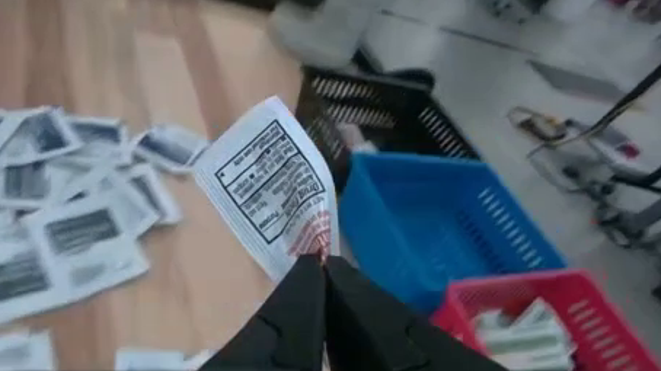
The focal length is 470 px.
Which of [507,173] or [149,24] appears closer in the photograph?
[149,24]

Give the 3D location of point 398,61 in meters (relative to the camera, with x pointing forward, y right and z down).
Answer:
(3.074, 0.417, -0.783)

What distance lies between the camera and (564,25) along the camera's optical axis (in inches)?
207.67

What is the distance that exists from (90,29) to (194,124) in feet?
0.435

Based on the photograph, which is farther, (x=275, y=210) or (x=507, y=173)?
(x=507, y=173)

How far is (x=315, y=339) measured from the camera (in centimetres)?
6.7

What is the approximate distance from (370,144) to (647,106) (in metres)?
4.107

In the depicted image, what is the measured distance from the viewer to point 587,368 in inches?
13.99

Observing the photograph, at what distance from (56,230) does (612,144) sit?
3.621 metres

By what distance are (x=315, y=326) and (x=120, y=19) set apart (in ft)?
1.436

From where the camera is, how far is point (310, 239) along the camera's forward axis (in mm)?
121

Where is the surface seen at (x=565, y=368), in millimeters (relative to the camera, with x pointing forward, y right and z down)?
(330, 155, 122)

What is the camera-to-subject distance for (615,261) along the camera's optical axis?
2.526 metres

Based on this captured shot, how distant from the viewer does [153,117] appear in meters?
0.353

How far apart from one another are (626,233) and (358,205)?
2.960m

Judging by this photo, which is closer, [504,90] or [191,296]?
[191,296]

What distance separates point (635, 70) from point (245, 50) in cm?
507.1

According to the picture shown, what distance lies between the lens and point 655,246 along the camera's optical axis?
9.443ft

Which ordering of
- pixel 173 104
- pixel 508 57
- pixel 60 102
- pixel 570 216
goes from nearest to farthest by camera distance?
1. pixel 60 102
2. pixel 173 104
3. pixel 570 216
4. pixel 508 57

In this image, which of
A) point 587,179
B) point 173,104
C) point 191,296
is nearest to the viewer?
point 191,296

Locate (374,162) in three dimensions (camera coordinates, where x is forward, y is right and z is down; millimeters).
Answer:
(351, 31, -17)

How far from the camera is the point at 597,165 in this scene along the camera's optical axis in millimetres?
3155

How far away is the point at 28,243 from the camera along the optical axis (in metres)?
0.233
